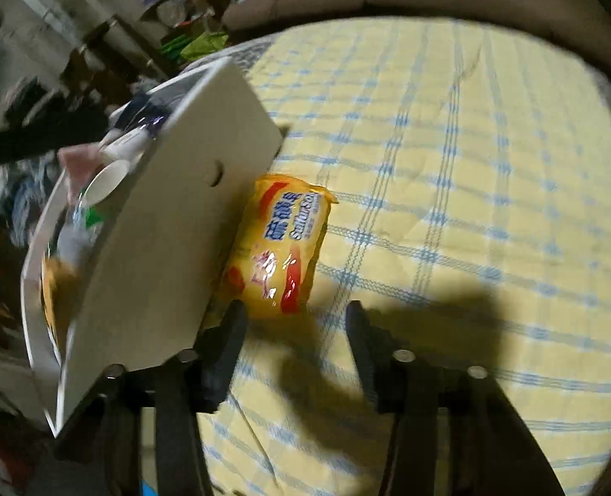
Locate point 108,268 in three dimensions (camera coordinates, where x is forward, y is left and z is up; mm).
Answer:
(118, 113, -13)

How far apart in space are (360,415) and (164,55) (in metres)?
1.659

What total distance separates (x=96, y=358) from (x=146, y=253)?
79mm

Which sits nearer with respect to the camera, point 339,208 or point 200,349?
point 200,349

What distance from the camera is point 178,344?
0.175 meters

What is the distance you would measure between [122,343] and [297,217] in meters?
0.147

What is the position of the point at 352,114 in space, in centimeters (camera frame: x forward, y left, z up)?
(21.4, -4.5, 12.3)

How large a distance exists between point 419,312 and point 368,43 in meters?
0.327

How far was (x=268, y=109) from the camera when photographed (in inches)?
10.32

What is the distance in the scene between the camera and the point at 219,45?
3.186 ft

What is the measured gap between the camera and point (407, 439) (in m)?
0.045

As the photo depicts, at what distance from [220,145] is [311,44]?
0.886 ft

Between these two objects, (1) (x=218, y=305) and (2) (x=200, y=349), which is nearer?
(2) (x=200, y=349)

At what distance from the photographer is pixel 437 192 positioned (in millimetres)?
161

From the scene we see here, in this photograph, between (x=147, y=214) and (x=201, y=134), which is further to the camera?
(x=201, y=134)

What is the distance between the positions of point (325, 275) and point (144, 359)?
14.3 cm

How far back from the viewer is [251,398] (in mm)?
155

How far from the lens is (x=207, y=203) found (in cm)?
17.8

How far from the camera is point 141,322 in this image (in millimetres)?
143

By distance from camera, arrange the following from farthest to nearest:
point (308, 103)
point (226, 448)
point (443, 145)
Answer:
point (308, 103) → point (443, 145) → point (226, 448)

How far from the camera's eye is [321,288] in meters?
0.168

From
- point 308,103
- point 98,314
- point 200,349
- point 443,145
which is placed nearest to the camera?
point 200,349

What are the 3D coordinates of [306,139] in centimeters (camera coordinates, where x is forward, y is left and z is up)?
(22.1, -0.1, 9.8)
